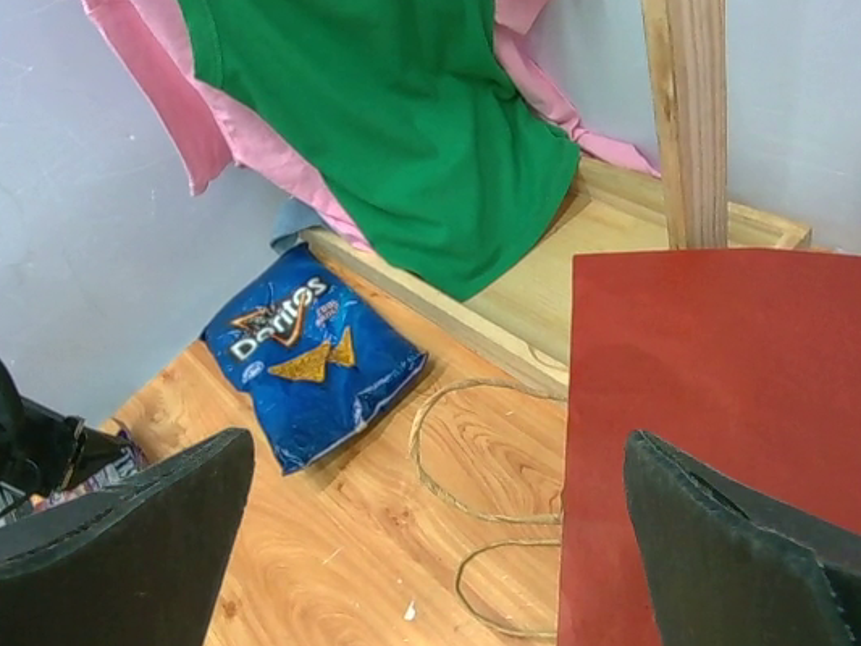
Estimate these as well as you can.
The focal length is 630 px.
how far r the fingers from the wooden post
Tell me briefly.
The gap from the gripper tips to the wooden post is around 10.8 inches.
